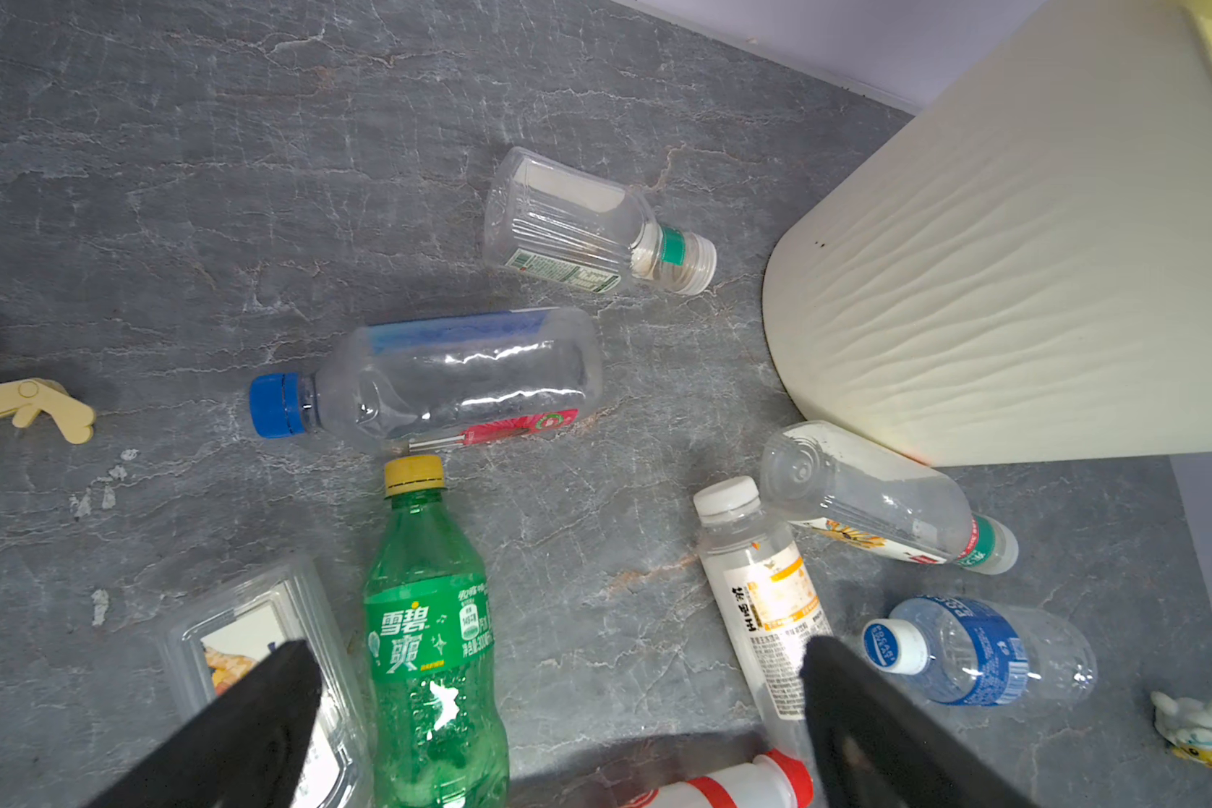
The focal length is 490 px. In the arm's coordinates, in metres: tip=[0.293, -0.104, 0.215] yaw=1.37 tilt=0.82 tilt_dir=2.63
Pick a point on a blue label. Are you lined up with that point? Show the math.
Blue label: pixel (1001, 654)
Going straight down, the gripper lands at: (447, 608)
Offset right in the image ≈ 0.355 m
Offset up in the image ≈ -0.037 m
Image right, in the arm's axes = (cos(yaw), sin(yaw)) = (cos(1.37), sin(1.37)) = (0.199, 0.980)
Image up, in the arm's axes = (-sin(yaw), cos(yaw)) = (-0.980, 0.199)
Move = offset right · image right + offset up · image up = 0.355 · (0.199, 0.980) + (-0.037) · (-0.980, 0.199) = (0.107, 0.341) m
New position = tip + move = (0.293, -0.104) + (0.107, 0.341) = (0.400, 0.237) m
Distance to move = √(0.107² + 0.341²) = 0.357 m
Lined up (within 0.02 m)? 0.357 ≥ 0.02, so no
